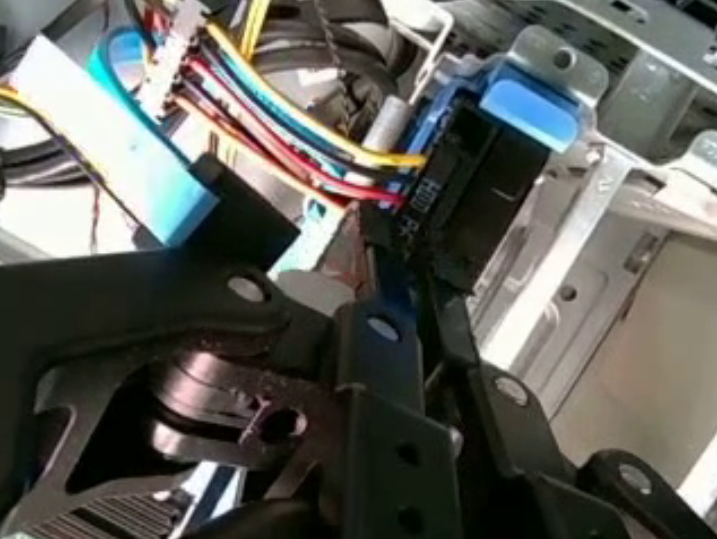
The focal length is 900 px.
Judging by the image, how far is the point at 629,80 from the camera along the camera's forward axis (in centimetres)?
16.3

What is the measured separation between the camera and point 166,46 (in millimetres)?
150

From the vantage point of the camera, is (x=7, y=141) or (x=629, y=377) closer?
(x=629, y=377)

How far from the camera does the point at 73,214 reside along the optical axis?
0.319 m

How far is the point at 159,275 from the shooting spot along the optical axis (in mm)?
106

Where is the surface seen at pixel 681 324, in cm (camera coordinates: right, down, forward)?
(8.5, 1.5, 23.7)

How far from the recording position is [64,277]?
0.313 ft

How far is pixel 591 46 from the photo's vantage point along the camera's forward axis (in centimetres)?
15.8

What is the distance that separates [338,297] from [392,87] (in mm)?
142

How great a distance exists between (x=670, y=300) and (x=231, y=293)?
0.605ft

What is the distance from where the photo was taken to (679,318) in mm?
244

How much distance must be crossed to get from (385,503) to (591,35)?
103 mm

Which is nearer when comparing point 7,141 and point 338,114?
point 338,114

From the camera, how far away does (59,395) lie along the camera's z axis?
3.41 inches

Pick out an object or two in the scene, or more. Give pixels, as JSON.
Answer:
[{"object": "blue cable", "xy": [132, 141]}]

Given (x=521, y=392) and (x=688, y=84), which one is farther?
(x=688, y=84)

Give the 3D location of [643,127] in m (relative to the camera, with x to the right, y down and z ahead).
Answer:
(0.051, -0.025, 0.165)

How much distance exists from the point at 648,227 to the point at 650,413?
0.346ft
